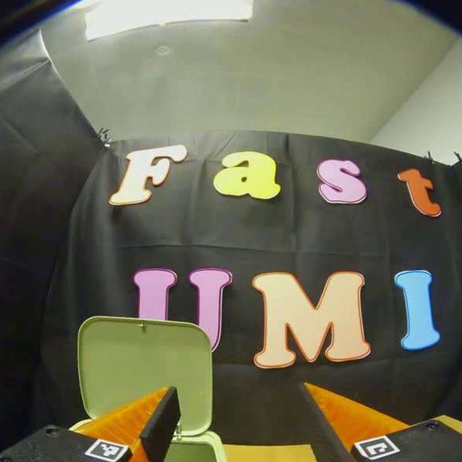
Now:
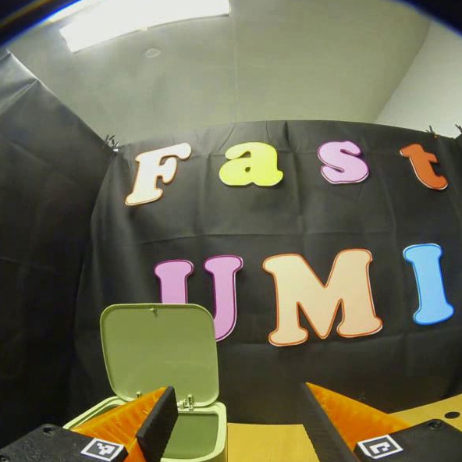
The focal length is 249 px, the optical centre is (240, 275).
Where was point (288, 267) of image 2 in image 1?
[278, 286]
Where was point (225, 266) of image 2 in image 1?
[212, 280]
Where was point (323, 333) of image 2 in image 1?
[311, 356]
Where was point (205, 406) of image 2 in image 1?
[195, 436]
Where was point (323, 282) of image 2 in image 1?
[314, 303]
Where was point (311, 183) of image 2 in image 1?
[308, 200]
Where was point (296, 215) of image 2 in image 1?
[290, 231]
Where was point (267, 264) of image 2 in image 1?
[257, 282]
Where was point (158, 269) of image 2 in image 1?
[137, 277]
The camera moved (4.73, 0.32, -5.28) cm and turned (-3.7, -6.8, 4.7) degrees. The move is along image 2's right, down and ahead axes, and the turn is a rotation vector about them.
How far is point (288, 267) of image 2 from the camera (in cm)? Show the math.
Match in image 1: (278, 286)
Lens distortion: small
Corrected for the turn = (278, 286) rotated by (3.7, 6.8, -4.7) degrees = (309, 266)
Disparity in x = 309 - 288 = 21 px
Pixels from centre = 309 - 240 = 69 px
Depth = (focal length * move right - pixels from centre * move ahead) / disparity = (249 * 4.73 - 69 * (-5.28)) / 21 = (1177.77 - (-364.32)) / 21 = 1542.09 / 21 = 73.4 cm
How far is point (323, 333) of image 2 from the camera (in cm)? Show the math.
Match in image 1: (311, 356)
Lens distortion: too large to triangulate
Estimated depth ≈ 68.9 cm
